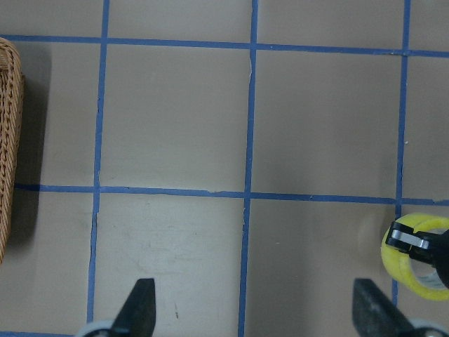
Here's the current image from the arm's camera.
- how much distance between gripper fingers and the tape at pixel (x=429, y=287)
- Approximately 0.350 m.
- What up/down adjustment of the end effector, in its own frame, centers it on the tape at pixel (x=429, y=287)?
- Down by 0.113 m.
